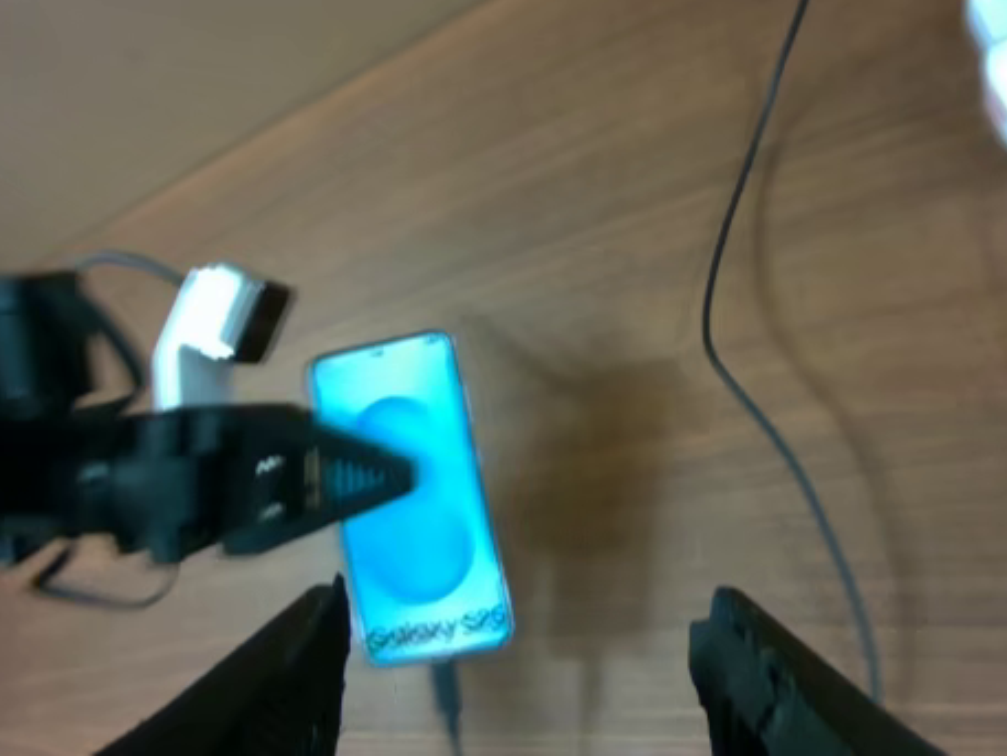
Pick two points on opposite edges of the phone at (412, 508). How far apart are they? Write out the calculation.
Real size ≈ 14.1 cm
Edge pixels: (379, 344), (442, 657)
Size in pixels = √((442 − 379)² + (657 − 344)²) = 319 px
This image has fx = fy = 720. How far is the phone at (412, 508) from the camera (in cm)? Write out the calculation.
Distance = focal length × real size / size in pixels = 720 × 14.1 / 319 = 31.8 cm
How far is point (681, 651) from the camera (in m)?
0.341
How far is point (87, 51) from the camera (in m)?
0.575
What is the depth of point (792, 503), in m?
0.335
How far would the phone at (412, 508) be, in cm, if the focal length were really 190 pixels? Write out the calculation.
Distance = focal length × real size / size in pixels = 190 × 14.1 / 319 = 8.4 cm
